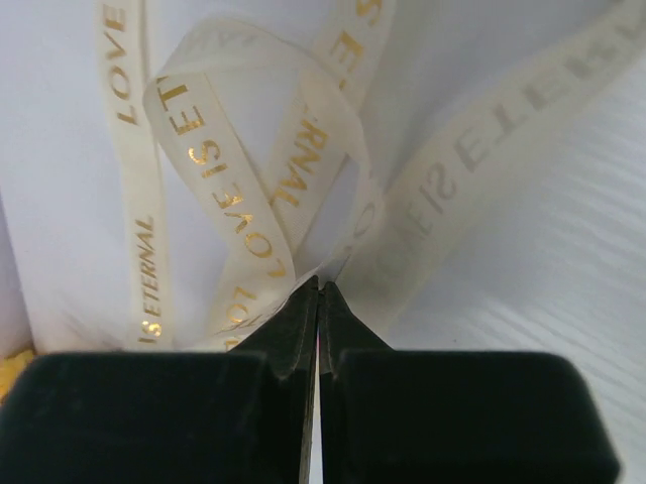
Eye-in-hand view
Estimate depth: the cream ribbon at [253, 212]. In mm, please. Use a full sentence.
From the lens, the cream ribbon at [253, 212] is about 143 millimetres away.
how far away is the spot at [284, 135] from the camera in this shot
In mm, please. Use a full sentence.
The z-distance from the camera to the spot at [284, 135] is 125 millimetres.
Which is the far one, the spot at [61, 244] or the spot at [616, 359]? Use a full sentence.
Comparing the spot at [616, 359] and the spot at [61, 244], the more distant object is the spot at [61, 244].
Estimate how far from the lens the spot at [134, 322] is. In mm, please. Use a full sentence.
Seen from the camera, the spot at [134, 322] lies at a depth of 230 millimetres.
